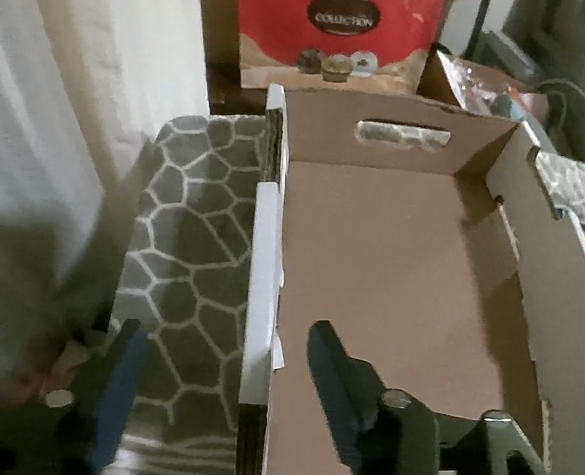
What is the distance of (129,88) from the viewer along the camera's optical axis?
24.9 centimetres

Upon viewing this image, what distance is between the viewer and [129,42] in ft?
0.76

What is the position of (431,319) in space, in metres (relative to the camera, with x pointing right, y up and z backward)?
(0.080, -0.045, -0.196)

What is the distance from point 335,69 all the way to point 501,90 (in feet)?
1.27

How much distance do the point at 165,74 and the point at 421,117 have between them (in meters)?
0.26

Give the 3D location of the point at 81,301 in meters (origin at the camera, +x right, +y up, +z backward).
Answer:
(-0.277, -0.086, -0.426)

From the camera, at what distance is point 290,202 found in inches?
9.16

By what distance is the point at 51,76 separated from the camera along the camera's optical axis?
219 mm

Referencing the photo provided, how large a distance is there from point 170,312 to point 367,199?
14.1 centimetres

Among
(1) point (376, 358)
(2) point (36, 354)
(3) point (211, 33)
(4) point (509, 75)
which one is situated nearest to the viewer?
(1) point (376, 358)

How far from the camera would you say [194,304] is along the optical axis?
0.19 m

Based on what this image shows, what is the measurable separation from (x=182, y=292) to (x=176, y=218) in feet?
0.17

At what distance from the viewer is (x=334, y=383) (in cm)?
9.3

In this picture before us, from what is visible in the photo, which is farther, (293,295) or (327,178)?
(327,178)

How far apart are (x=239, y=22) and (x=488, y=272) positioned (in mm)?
480

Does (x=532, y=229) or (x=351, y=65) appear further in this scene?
(x=351, y=65)

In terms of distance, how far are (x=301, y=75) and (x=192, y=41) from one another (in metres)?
0.24

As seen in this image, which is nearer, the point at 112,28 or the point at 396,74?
the point at 112,28

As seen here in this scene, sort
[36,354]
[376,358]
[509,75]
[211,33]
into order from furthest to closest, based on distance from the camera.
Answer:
1. [509,75]
2. [211,33]
3. [36,354]
4. [376,358]

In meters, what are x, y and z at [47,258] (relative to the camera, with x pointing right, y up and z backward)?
(-0.272, -0.023, -0.346)

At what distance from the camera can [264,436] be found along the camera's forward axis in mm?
111

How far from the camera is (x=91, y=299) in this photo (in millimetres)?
439

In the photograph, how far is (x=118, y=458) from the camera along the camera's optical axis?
0.14 metres
